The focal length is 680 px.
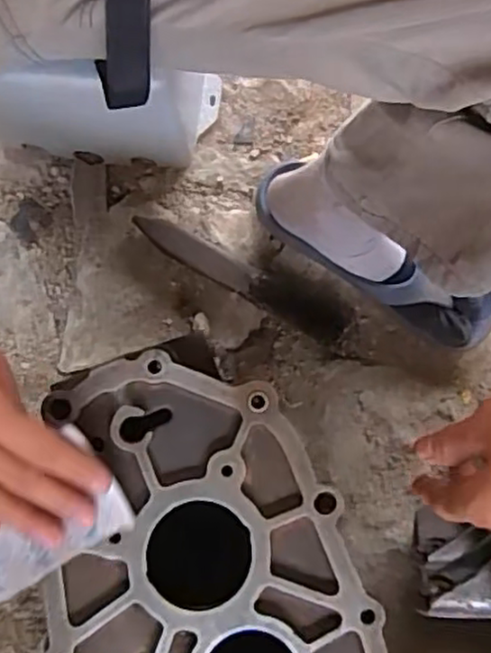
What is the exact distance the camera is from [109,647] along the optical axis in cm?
41.2

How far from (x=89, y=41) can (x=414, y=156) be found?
0.213 metres

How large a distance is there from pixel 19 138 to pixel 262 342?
0.309m

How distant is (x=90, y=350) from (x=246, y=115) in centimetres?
27.9

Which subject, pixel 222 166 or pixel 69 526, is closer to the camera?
pixel 69 526

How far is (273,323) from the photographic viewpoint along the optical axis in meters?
0.666

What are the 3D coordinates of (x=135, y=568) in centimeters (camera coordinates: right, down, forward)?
(-6.3, 13.9, 41.0)

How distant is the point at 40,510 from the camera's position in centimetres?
39.5

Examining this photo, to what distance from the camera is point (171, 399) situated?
16.99 inches

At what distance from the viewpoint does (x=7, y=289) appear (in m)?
0.674

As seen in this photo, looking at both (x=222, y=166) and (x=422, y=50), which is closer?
(x=422, y=50)

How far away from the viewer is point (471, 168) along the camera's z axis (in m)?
0.371

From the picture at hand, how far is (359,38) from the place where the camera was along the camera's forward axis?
1.043 feet

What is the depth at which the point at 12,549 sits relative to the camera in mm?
408

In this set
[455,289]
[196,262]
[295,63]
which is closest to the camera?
[295,63]

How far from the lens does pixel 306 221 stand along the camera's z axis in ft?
1.907

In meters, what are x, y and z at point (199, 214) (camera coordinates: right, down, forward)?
(-0.044, -0.111, 0.664)

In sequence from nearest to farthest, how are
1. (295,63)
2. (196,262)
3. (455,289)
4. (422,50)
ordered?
(422,50), (295,63), (455,289), (196,262)

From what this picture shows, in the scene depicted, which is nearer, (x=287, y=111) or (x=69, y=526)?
(x=69, y=526)

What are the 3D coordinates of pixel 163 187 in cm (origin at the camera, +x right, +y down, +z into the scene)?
(-8.0, -13.8, 66.7)

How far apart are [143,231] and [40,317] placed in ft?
0.439

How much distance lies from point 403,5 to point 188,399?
0.256 metres

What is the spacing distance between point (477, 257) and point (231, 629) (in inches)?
11.16
